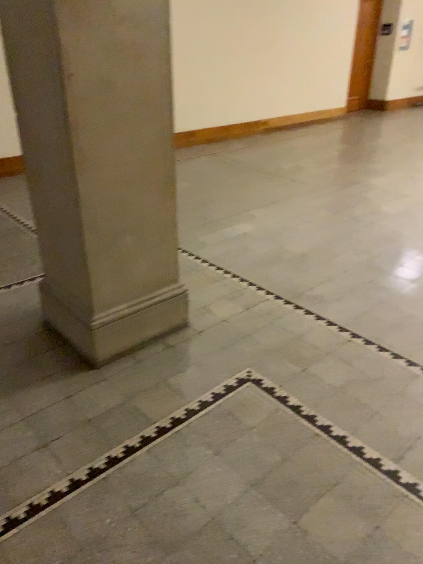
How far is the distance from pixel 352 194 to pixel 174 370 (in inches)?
129

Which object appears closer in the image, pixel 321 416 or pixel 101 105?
pixel 101 105

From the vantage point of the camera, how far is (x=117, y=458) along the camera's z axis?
1832mm

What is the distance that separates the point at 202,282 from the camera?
3.16 m

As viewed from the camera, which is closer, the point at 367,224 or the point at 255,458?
the point at 255,458

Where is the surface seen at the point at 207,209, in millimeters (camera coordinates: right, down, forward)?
(-33, -630, 4422)

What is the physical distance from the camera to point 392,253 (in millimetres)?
3604

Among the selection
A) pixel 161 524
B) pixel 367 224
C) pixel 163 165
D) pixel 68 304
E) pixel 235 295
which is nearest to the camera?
pixel 161 524

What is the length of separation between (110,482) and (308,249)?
8.00 ft

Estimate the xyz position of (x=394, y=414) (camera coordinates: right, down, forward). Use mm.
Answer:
(811, 611, 2061)

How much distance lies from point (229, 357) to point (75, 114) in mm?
1369

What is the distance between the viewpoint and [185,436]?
1946mm

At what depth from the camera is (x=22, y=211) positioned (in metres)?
4.33

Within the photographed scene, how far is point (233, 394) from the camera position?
7.18 ft

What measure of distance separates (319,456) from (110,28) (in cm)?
186

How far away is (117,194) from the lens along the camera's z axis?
82.8 inches

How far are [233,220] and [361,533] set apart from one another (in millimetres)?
2962

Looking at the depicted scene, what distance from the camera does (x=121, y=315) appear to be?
235 centimetres

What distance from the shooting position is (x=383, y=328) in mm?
2672

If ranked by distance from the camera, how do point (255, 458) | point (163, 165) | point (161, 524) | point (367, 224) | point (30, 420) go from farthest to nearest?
1. point (367, 224)
2. point (163, 165)
3. point (30, 420)
4. point (255, 458)
5. point (161, 524)

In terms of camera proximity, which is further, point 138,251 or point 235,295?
point 235,295

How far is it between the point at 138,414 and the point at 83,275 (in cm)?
69

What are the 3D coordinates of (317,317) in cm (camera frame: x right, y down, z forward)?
(63, 25, 277)
